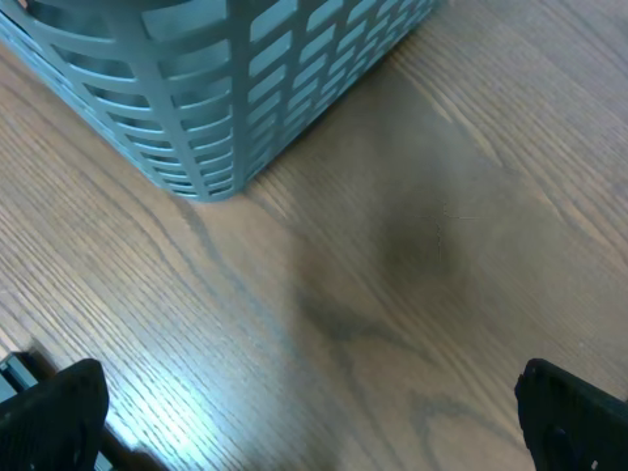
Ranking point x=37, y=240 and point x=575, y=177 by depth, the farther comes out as point x=575, y=177.
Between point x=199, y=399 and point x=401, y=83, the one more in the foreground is point x=199, y=399.
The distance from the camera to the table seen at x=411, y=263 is 35.5 cm.
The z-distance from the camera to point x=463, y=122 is 40.0 cm.
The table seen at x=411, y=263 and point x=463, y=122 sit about 15.0 cm from each other.
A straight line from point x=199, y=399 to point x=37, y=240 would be 17.5 cm long.
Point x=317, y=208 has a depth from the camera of 35.9 cm.
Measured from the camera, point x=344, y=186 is 36.7 cm away.
